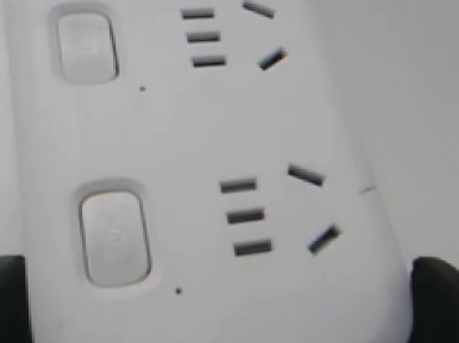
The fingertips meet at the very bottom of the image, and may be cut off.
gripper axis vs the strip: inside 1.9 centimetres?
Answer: nope
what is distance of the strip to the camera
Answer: 12.1 centimetres
